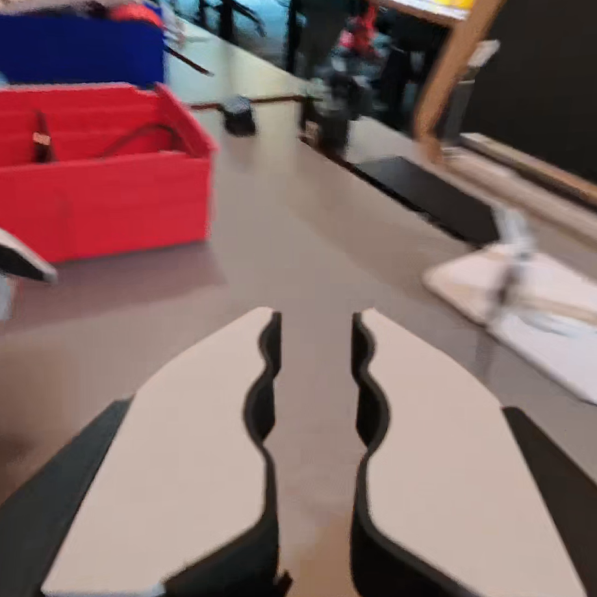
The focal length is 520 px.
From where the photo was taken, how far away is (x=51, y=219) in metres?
0.489

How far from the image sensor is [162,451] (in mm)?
84

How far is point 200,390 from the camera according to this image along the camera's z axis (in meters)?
0.098

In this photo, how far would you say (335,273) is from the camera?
54.6 centimetres

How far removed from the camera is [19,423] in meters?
0.365

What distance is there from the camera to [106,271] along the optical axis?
20.55 inches

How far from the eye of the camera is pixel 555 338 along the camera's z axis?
0.477m

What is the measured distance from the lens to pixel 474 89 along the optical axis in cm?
45.3
